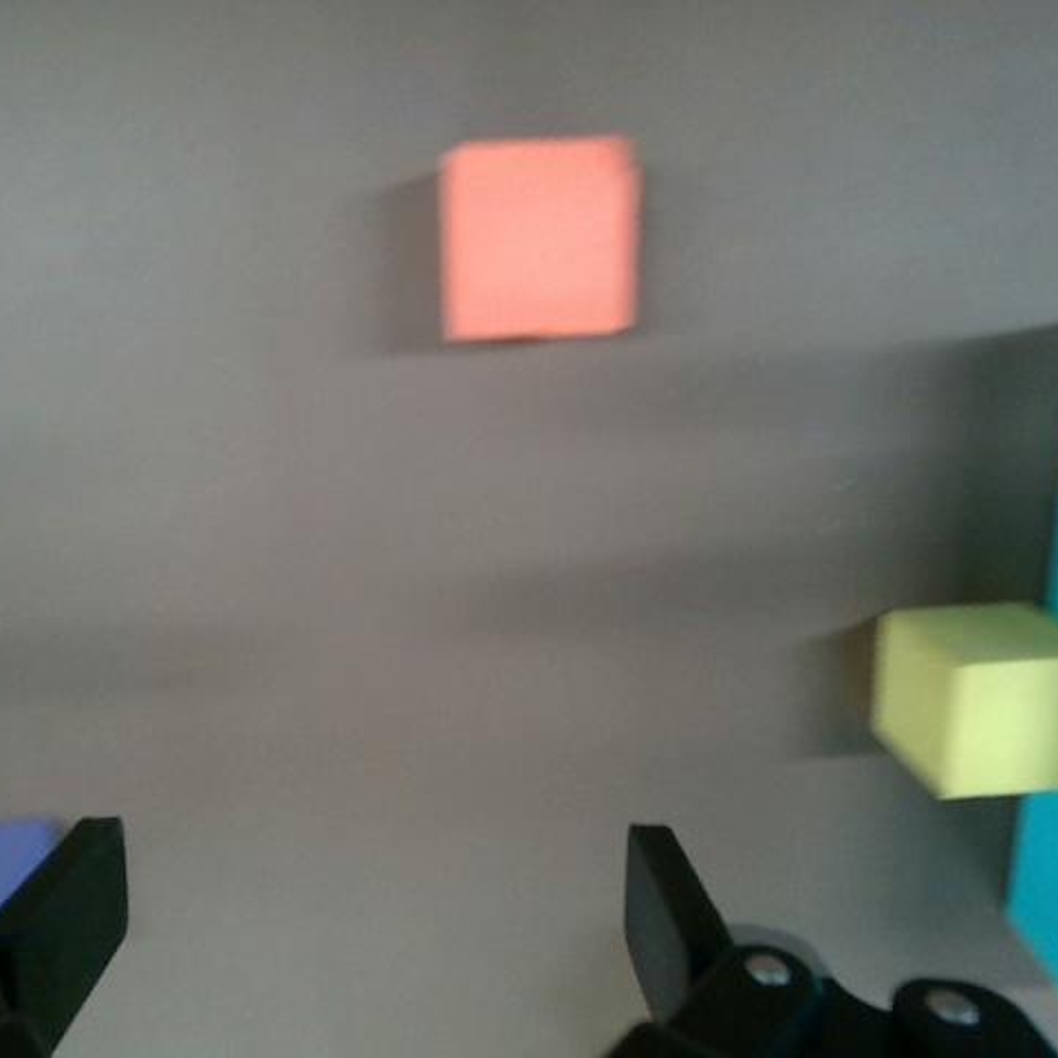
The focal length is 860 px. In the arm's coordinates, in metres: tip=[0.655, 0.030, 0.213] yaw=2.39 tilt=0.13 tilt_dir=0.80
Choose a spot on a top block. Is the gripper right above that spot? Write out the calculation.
Top block: at (538, 214)
Spot straight below the gripper: (410, 549)
Gap right in the image ≈ 0.048 m
Gap up in the image ≈ 0.132 m
Image right, in the arm's axes = (cos(yaw), sin(yaw)) = (cos(2.39), sin(2.39)) = (-0.731, 0.683)
Image up, in the arm's axes = (-sin(yaw), cos(yaw)) = (-0.683, -0.731)
Move = gap right · image right + gap up · image up = 0.048 · (-0.731, 0.683) + 0.132 · (-0.683, -0.731) = (-0.125, -0.064) m
Goal = tip + move = (0.655, 0.030) + (-0.125, -0.064) = (0.530, -0.034) m
Distance to move = √((-0.125)² + (-0.064)²) = 0.140 m
Lined up (within 0.02 m)? 0.140 ≥ 0.02, so no
